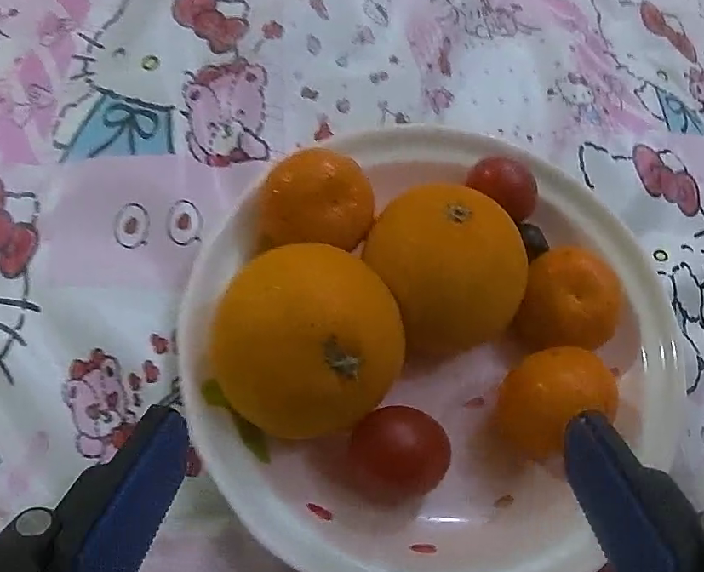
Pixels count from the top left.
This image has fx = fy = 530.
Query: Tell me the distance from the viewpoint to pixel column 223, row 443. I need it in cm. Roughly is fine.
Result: 16 centimetres
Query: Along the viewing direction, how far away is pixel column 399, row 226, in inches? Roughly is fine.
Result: 7 inches
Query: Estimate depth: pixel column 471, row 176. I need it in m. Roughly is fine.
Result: 0.21 metres
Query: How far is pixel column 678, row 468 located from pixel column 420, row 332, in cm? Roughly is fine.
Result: 13 centimetres
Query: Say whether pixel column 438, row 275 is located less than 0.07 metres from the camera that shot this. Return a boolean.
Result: false
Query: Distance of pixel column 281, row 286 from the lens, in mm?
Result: 150 millimetres
